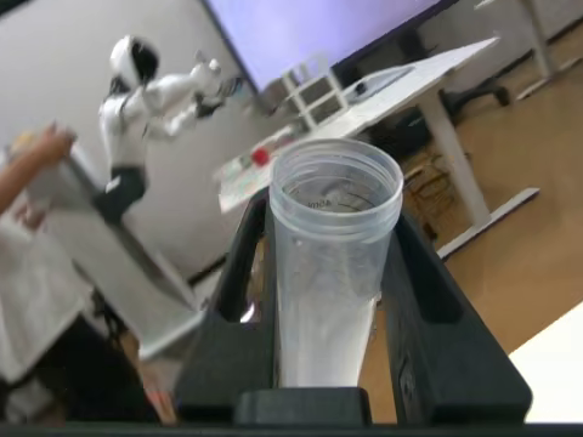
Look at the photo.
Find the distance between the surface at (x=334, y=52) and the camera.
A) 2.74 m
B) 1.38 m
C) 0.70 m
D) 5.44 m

A

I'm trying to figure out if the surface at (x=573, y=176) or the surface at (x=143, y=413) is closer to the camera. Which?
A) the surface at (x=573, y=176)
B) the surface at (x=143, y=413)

B

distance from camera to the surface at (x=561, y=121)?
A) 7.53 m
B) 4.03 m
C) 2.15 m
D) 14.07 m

C

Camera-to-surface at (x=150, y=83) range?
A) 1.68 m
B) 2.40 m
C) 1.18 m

A

